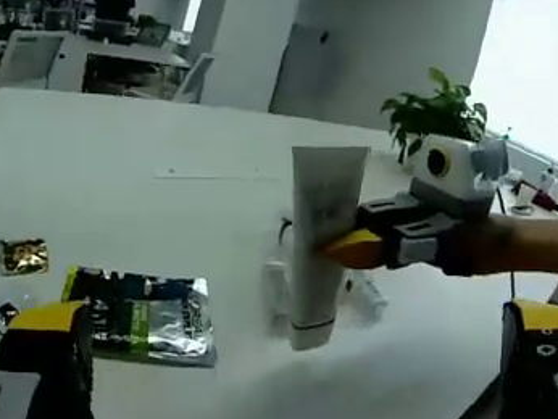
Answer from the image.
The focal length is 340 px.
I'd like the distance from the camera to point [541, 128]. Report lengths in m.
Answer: 1.868m
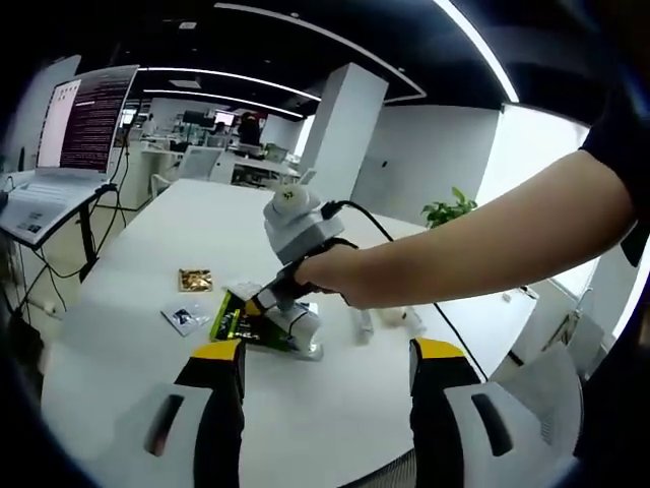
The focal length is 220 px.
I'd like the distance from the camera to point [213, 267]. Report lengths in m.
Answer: 0.379m
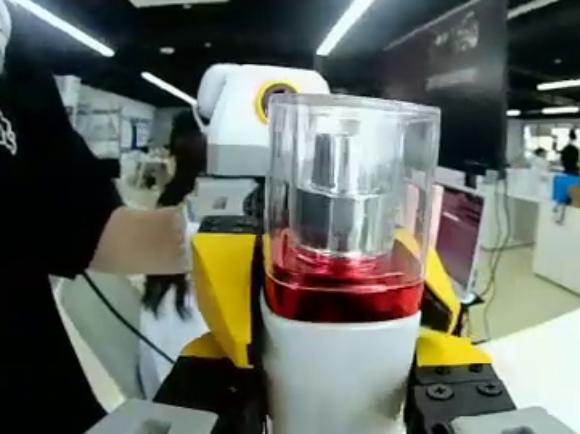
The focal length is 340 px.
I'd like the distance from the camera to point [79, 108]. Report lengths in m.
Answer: 5.142m
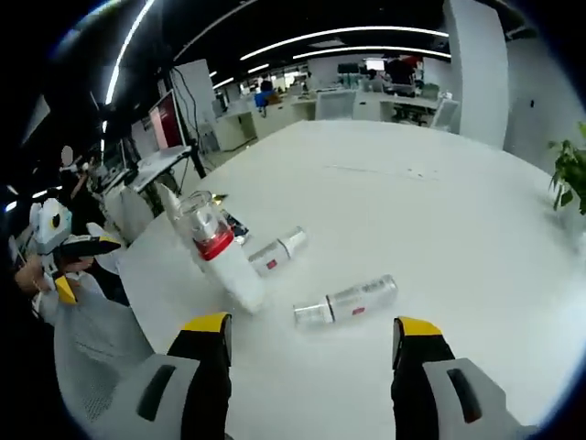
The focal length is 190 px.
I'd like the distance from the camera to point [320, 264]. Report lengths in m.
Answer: 0.285m
